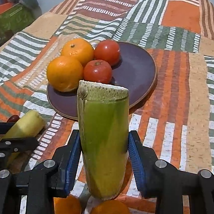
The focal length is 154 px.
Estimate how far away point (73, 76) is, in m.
0.23
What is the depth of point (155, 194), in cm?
6.1
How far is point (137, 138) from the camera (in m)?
0.10
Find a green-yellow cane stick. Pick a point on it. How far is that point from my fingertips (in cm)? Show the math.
Where the fingertips would meet: at (104, 140), depth ~ 12.9 cm
Green-yellow cane stick: at (103, 137), depth ~ 9.5 cm
Ahead = object depth - fingertip depth = 9.5 - 12.9 = -3.4 cm
Right of the fingertips ~ -0.1 cm
Down from the fingertips ~ -1.2 cm
Distance = sqrt(ahead**2 + right**2 + down**2) = sqrt((-3.4)**2 + (-0.1)**2 + (-1.2)**2) = 3.6 cm
